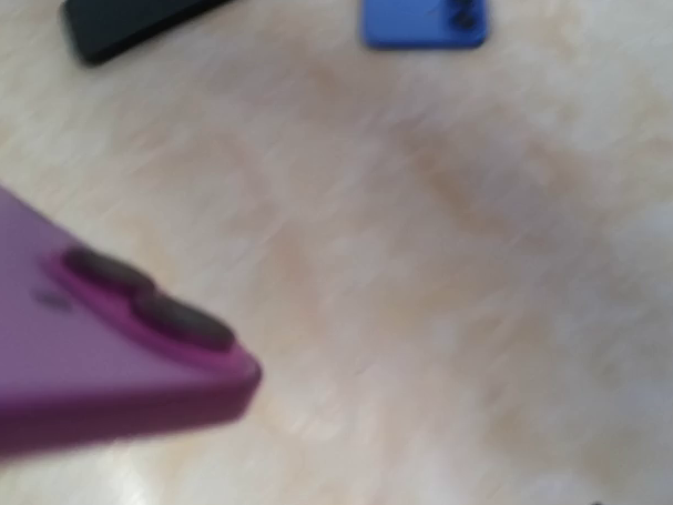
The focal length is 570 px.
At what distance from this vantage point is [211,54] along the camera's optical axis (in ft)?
1.045

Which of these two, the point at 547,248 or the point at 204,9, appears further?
the point at 204,9

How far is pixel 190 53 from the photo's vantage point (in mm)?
322

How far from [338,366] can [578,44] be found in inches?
8.49

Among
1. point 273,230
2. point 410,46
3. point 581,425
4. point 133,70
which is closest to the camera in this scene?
point 581,425

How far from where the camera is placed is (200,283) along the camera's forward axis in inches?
10.42

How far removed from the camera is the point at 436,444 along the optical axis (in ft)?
0.730

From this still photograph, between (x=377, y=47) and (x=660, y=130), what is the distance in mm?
156

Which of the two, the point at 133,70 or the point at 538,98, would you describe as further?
the point at 133,70

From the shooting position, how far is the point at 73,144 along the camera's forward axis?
12.15 inches

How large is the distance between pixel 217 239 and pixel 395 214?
0.086 m

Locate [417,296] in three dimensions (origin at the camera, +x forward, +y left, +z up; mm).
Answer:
(248, -36, -20)

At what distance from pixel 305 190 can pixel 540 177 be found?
0.374 ft

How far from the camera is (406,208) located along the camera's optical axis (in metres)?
0.265

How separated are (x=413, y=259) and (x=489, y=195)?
48mm

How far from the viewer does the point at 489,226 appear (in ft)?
0.837

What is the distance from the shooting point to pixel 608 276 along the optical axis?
23.8 cm

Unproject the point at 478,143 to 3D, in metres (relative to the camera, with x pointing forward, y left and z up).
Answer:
(0.272, -0.070, 0.054)

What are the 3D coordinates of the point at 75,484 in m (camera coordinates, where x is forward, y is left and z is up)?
(0.235, 0.120, -0.106)

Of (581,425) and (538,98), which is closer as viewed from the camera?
(581,425)

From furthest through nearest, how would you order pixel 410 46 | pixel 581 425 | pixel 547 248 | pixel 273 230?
pixel 410 46, pixel 273 230, pixel 547 248, pixel 581 425

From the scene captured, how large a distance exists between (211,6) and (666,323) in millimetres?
309

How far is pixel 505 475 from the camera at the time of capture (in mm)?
214
